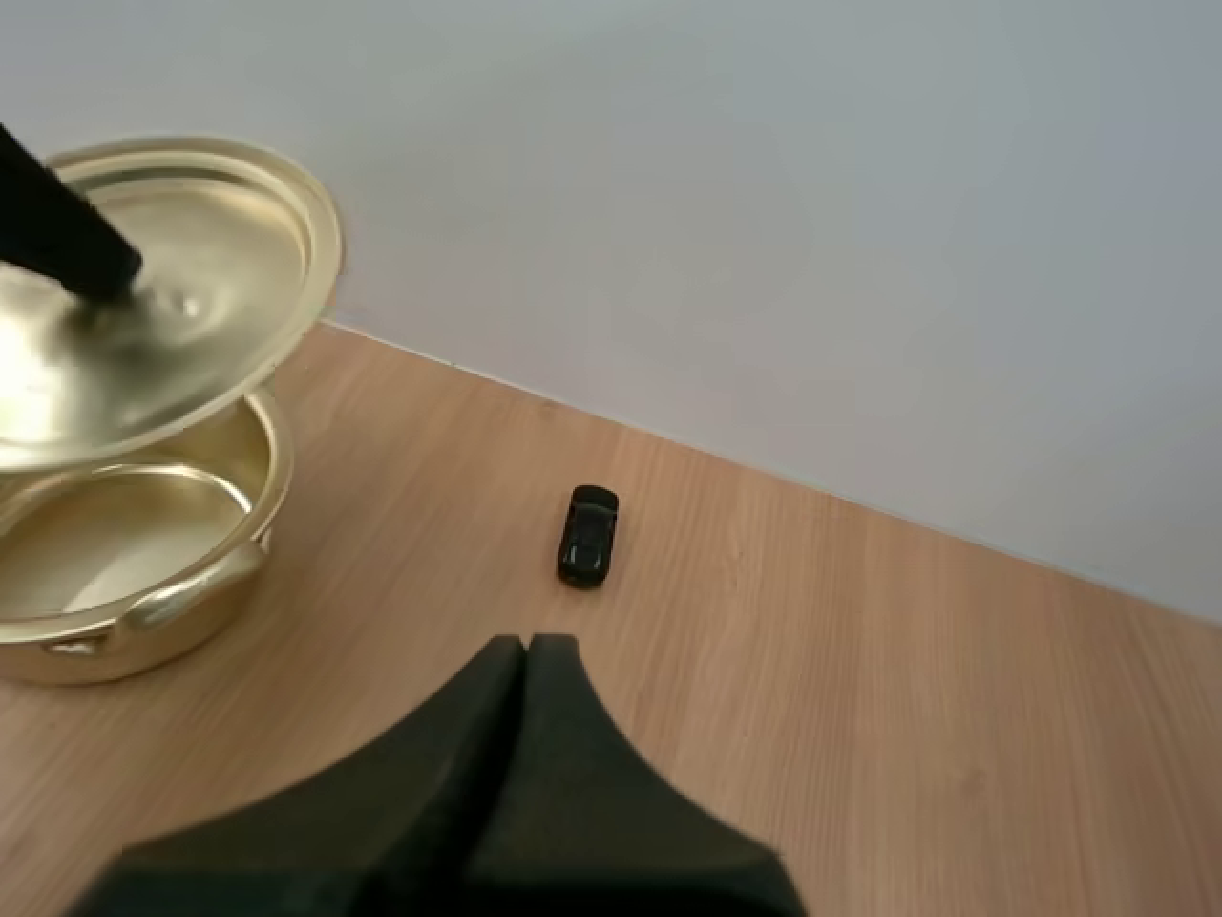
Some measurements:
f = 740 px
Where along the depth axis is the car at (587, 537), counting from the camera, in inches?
15.5 in.

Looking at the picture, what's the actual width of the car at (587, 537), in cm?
2.6 cm.

